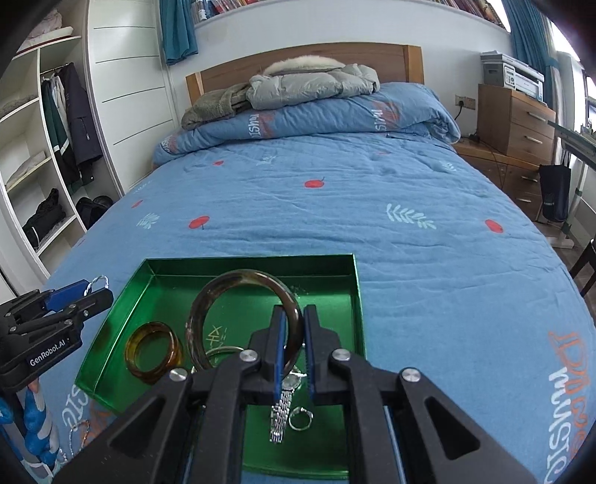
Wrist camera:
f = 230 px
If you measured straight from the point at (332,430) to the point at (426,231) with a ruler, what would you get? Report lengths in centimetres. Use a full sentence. The actual distance between the point at (332,430) and the point at (426,231) is close to 30.5 cm.
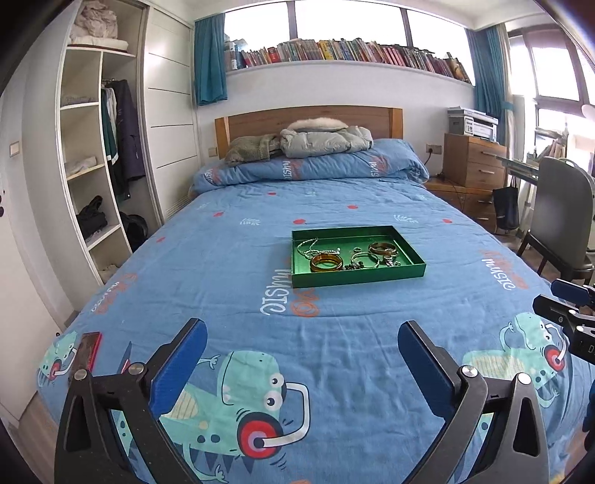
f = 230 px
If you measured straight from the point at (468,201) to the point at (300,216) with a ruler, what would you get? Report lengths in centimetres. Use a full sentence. The actual distance between the point at (468,201) and the point at (300,216) is close to 153.5 cm.
